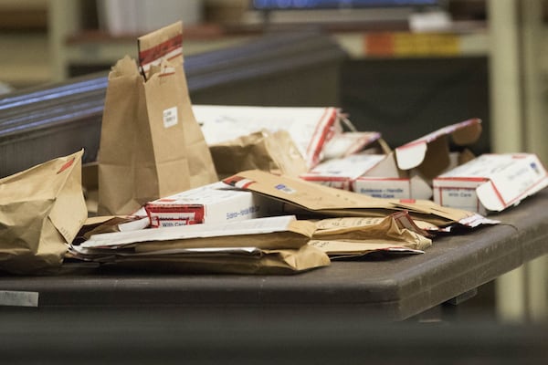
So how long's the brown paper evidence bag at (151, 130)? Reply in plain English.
The length of the brown paper evidence bag at (151, 130) is about 0.27 m.
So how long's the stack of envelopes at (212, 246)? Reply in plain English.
The length of the stack of envelopes at (212, 246) is about 0.33 m.
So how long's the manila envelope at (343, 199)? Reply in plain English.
The length of the manila envelope at (343, 199) is about 0.38 m.
